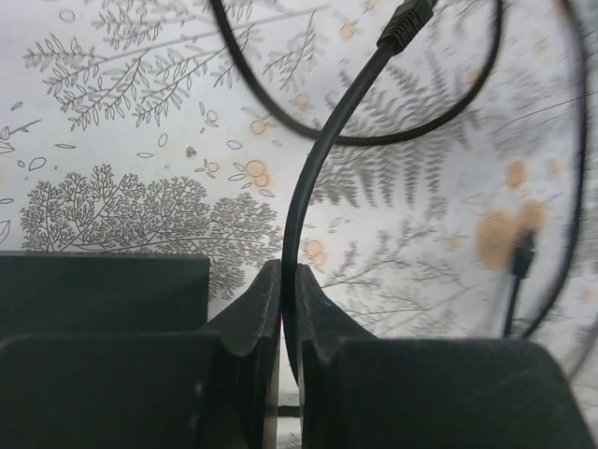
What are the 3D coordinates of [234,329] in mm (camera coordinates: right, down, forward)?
(-13, 23, 81)

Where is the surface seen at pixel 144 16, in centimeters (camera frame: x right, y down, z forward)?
(-7.7, -11.1, 19.0)

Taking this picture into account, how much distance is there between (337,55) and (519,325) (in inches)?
9.84

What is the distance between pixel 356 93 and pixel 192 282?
0.113 metres

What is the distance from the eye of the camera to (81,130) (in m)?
0.181

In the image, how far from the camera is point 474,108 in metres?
0.270

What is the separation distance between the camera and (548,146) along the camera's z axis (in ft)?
0.982

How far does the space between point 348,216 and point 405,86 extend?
0.099 metres

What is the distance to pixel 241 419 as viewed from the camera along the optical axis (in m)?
0.062

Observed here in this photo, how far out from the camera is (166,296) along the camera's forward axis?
0.567 feet

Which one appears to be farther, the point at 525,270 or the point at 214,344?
the point at 525,270

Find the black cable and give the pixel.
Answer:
(308, 178)

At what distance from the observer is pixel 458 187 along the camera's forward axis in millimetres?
266

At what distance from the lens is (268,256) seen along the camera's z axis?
21.7 cm

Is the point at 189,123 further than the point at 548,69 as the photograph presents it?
No

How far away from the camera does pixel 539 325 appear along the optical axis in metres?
0.290

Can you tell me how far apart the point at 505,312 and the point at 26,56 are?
0.348 meters

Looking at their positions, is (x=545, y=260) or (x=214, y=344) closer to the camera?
(x=214, y=344)
